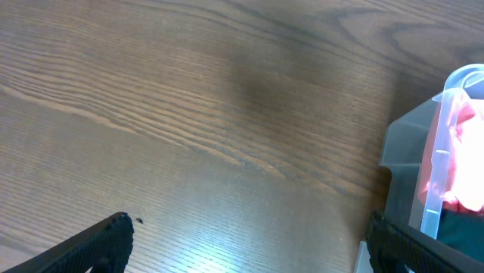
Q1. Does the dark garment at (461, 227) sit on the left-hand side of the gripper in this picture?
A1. No.

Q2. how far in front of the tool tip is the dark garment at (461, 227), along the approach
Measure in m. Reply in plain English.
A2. Along the tool axis, the dark garment at (461, 227) sits beyond the tool tip by 0.072 m.

